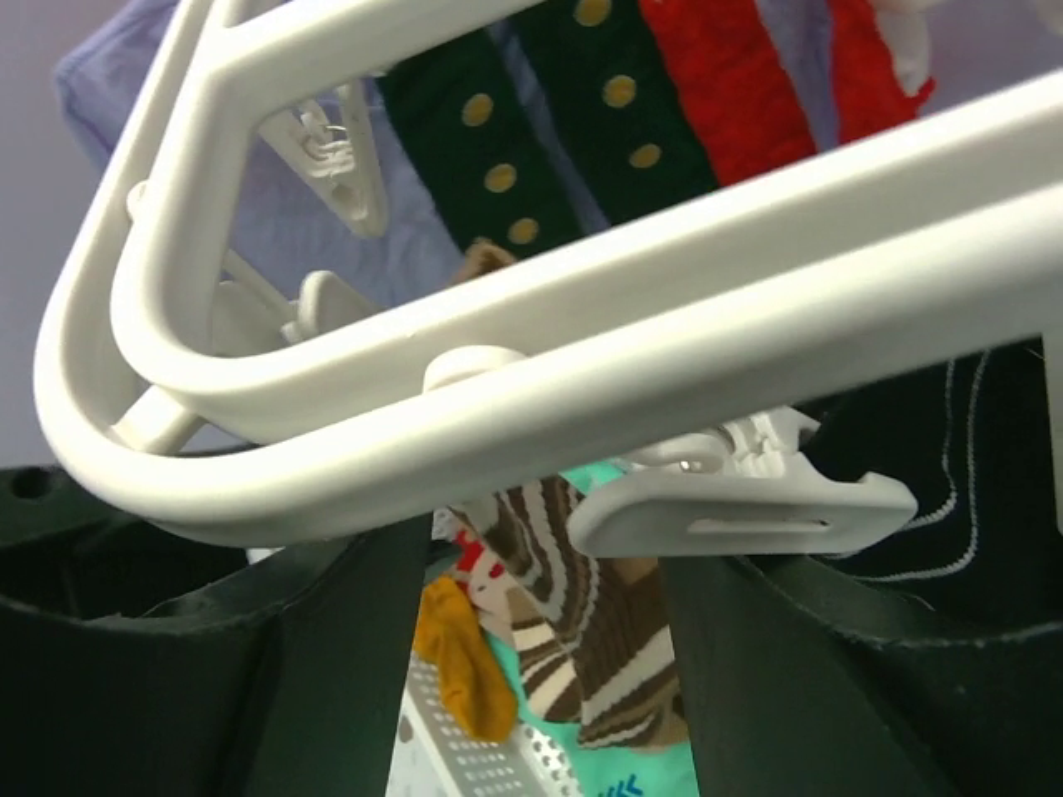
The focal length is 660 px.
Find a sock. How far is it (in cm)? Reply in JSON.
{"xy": [477, 696], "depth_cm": 48.3}
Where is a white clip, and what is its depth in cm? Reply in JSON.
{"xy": [728, 490], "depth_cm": 8.8}
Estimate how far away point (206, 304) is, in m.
0.092
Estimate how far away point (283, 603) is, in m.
0.075
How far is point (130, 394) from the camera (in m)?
0.085
